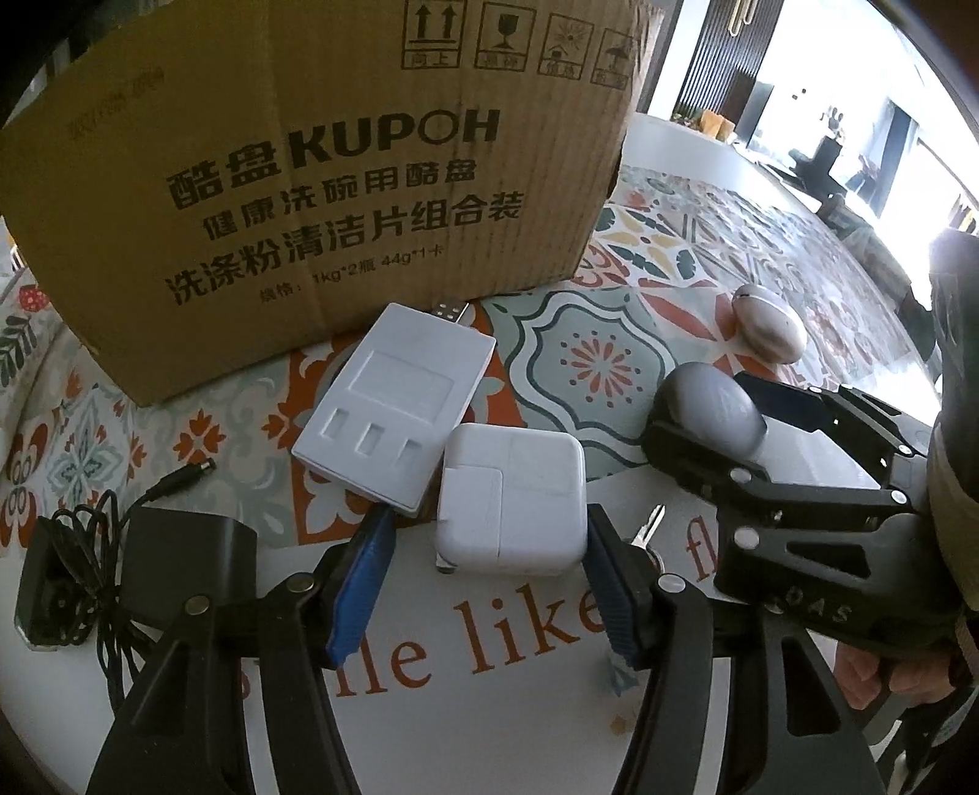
Of the two, the flat white USB box at pixel (398, 391) and the white square charger, the farther is the flat white USB box.
The real-world distance between the white square charger at pixel (507, 496) and the tall cardboard box at pixel (305, 183) is approximately 11 centimetres.
When the key and the tall cardboard box at pixel (305, 183) are compared by camera distance, the farther is the key.
The depth of the black adapter is 8 centimetres.
The white square charger measures 4 centimetres across.
